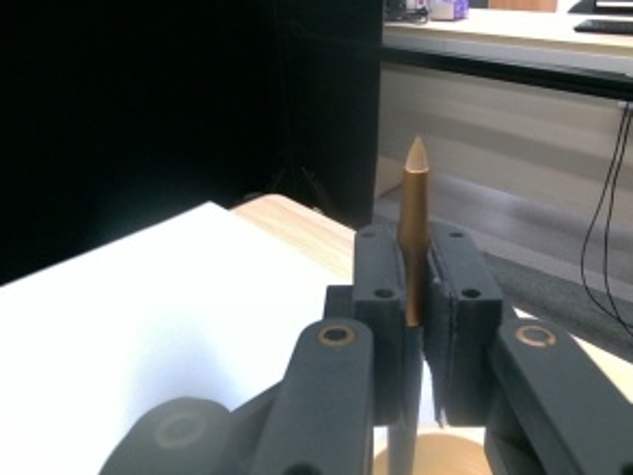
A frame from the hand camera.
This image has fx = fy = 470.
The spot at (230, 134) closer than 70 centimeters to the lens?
No.

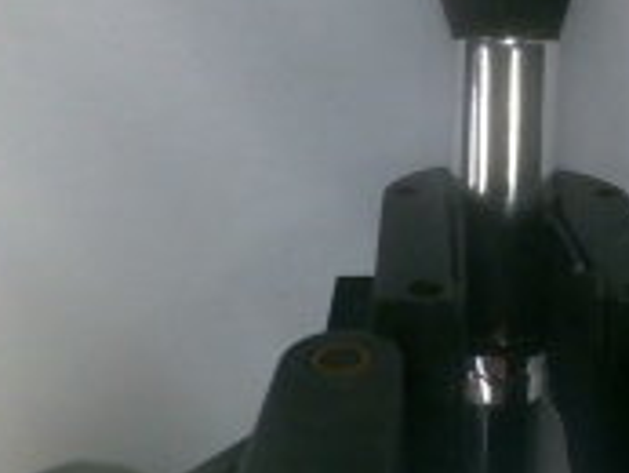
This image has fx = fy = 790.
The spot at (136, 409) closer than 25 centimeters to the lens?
Yes.

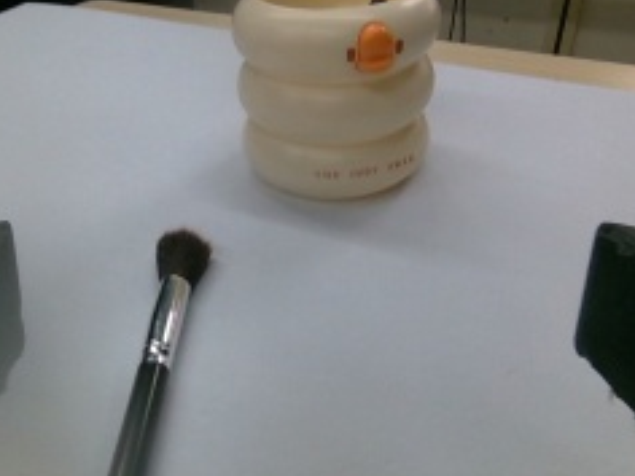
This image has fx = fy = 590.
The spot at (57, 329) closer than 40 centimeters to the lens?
Yes.

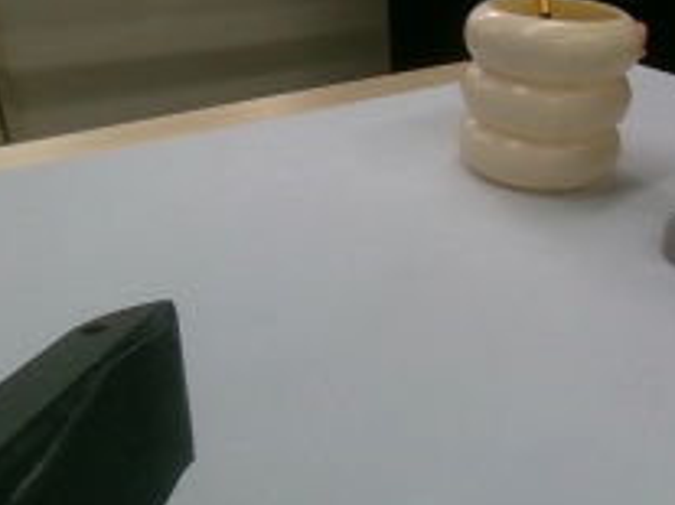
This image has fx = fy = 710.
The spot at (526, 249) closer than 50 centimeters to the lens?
Yes.

